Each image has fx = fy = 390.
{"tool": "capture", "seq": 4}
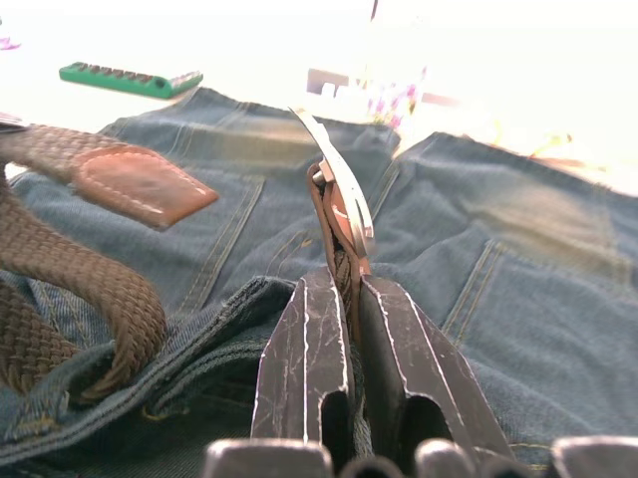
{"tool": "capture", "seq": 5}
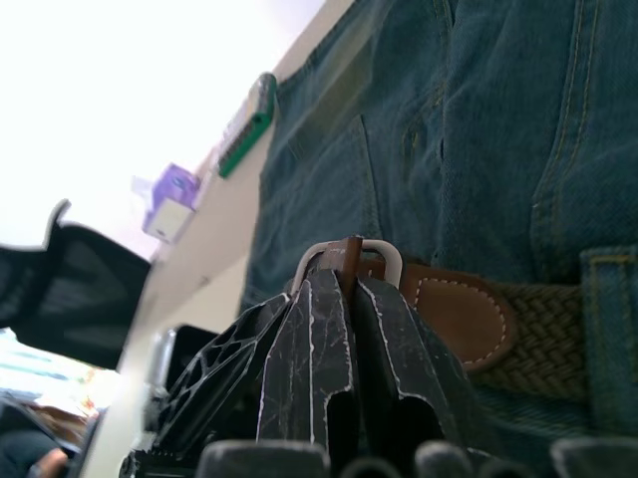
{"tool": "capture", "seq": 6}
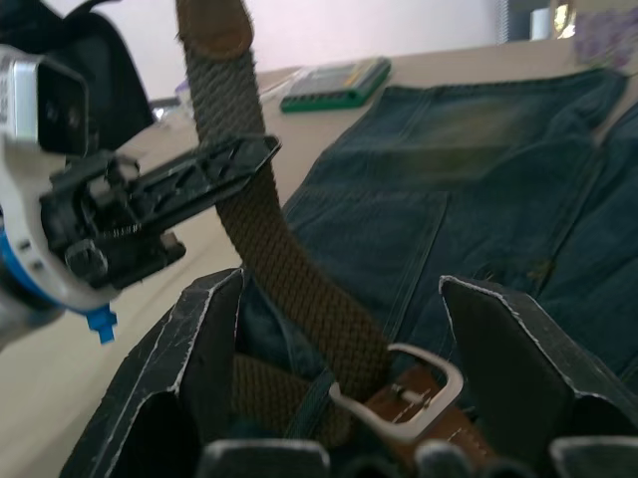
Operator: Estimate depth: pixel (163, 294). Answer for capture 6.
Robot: Approximately 35.5 centimetres
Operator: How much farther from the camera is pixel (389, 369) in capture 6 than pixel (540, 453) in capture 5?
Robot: 4.8 centimetres
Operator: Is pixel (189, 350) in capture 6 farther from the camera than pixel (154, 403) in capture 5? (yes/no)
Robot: No
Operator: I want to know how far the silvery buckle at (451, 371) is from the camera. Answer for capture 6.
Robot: Approximately 14.0 centimetres
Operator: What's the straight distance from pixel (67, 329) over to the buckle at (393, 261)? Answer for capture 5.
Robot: Approximately 118.0 centimetres
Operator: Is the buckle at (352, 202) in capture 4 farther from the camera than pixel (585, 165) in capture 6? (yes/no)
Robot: No
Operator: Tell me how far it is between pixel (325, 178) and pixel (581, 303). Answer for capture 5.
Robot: Approximately 22.8 centimetres
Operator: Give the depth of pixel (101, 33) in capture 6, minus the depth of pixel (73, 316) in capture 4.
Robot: 67.6 centimetres
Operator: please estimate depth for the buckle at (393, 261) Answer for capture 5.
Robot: Approximately 11.8 centimetres
